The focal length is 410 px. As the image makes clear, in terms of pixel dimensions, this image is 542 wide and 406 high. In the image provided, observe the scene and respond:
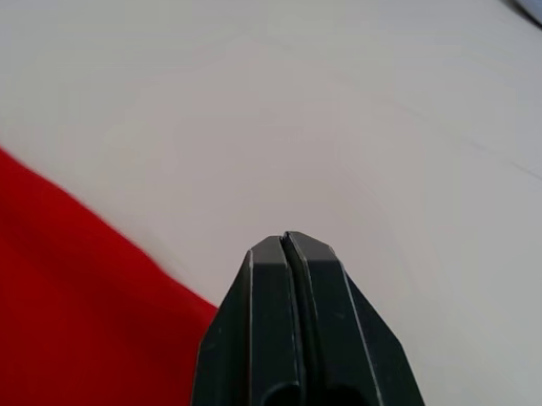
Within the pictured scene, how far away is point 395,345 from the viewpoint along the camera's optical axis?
0.205ft

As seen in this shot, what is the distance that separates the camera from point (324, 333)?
61 mm

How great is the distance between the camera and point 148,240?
130mm

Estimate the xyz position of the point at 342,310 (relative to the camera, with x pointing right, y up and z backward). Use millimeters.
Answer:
(11, -17, -65)

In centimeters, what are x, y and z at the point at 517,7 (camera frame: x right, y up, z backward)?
(25.2, 20.0, -42.3)

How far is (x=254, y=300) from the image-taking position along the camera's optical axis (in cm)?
6.6

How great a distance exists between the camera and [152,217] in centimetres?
13.7

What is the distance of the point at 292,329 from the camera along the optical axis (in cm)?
6.2

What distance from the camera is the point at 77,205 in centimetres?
13.4

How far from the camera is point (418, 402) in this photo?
0.06 m

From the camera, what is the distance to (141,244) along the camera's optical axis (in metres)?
0.13
